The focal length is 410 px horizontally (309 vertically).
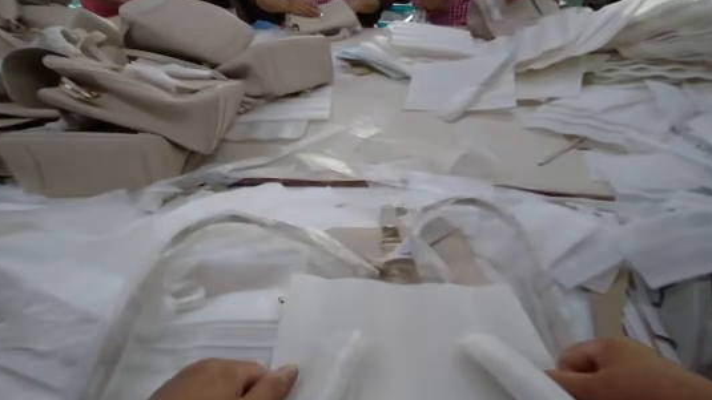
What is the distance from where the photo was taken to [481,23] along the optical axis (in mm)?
1279

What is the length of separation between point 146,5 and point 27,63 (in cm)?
41.8

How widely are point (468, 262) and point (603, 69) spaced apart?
0.742m

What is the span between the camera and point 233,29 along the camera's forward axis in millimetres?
936

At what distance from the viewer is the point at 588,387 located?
0.296 meters

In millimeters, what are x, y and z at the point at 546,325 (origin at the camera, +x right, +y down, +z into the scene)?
(194, 168, 433)

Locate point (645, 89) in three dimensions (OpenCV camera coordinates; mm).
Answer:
(581, -294, 807)

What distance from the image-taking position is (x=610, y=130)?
2.500 feet

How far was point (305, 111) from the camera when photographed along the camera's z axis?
88.2 centimetres

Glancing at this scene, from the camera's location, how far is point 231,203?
617 millimetres

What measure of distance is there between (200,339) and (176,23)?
34.25 inches

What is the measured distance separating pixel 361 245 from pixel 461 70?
0.666 m

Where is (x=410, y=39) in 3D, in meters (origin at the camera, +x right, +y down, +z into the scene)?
(0.148, -0.574, 1.071)

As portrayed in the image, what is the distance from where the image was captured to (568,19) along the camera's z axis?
3.002 ft

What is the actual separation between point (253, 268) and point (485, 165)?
0.420 meters

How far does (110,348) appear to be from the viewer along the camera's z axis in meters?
0.392

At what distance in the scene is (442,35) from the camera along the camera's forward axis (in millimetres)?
1105

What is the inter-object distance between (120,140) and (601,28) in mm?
975
